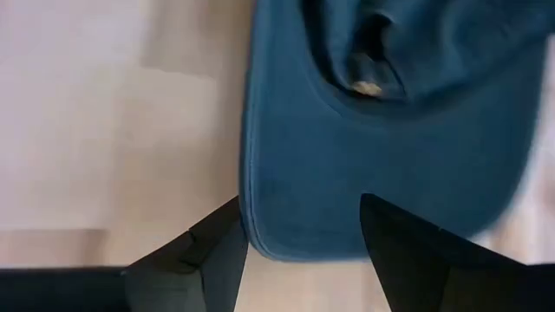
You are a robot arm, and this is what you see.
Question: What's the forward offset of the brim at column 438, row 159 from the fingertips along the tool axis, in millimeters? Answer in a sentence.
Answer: In the gripper's forward direction, the gap from the tips to the brim measures 44 millimetres.

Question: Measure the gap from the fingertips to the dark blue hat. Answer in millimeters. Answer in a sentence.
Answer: The gap between the jaw tips and the dark blue hat is about 75 millimetres.

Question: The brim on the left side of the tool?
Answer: No

